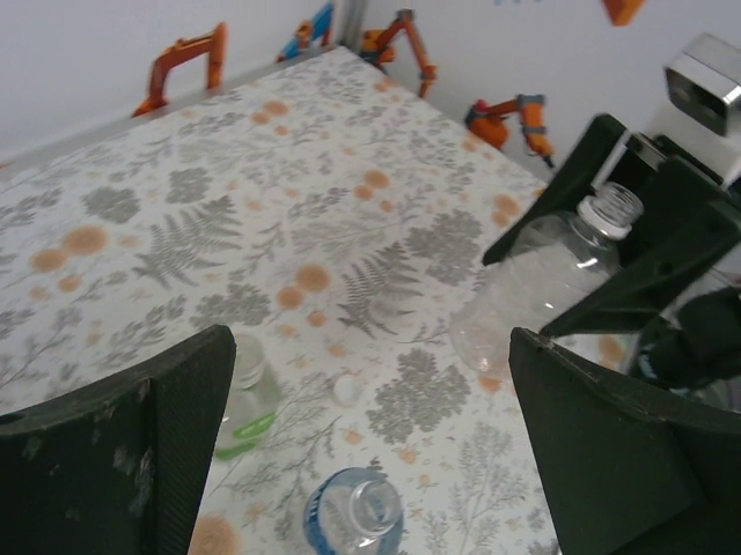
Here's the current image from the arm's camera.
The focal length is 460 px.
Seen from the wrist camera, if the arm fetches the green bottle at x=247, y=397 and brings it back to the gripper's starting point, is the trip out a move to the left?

Yes.

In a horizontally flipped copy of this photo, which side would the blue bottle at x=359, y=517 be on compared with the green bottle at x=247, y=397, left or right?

Left.

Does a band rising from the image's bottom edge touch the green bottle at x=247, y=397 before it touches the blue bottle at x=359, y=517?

No.

